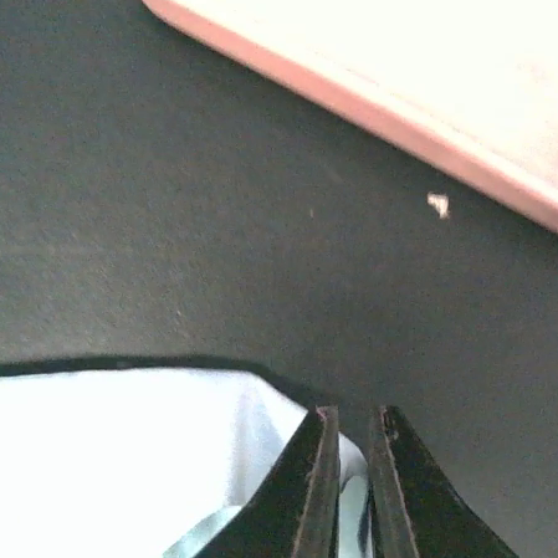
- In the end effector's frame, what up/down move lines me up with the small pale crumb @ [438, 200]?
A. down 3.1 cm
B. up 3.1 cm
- B
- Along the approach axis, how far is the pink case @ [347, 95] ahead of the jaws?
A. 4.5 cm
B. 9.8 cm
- A
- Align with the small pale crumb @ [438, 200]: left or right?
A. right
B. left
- A
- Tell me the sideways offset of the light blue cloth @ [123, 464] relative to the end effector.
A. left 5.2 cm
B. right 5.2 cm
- A
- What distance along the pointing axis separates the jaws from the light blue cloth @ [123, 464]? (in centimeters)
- 0.5 cm
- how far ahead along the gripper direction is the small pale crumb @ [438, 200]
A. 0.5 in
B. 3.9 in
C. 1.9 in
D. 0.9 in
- C
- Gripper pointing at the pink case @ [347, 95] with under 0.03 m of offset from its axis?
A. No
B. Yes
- A
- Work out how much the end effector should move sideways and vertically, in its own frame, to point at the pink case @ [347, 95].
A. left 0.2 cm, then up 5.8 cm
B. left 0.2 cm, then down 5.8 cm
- A
